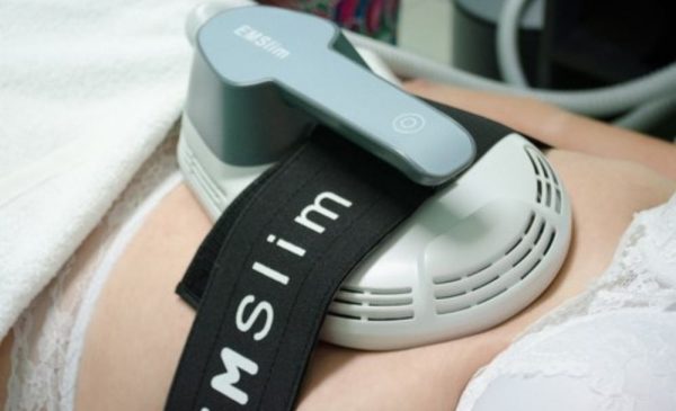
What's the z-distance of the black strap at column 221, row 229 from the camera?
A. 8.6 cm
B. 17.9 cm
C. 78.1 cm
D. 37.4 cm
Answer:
C
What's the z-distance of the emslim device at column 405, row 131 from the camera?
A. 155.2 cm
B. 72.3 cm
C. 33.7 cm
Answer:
B
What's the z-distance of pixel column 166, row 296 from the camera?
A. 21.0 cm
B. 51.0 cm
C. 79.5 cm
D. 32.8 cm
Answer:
C
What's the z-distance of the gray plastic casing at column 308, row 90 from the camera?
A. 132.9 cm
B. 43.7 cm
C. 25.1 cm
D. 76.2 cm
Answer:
D
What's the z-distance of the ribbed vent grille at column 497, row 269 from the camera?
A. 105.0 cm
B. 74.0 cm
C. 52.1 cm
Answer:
B
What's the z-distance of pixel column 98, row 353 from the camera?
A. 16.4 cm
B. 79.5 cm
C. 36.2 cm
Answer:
B
